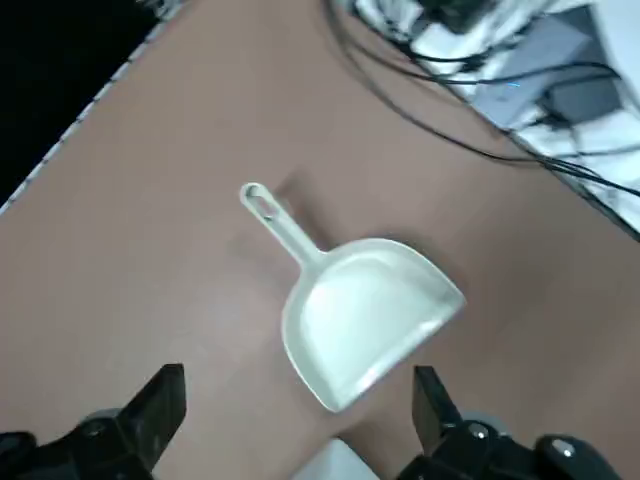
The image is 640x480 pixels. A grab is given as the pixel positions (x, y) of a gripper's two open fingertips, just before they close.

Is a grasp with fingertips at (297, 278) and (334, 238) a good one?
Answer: No

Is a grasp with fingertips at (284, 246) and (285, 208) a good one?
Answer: No

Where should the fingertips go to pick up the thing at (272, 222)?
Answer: [[271, 240], [298, 214]]

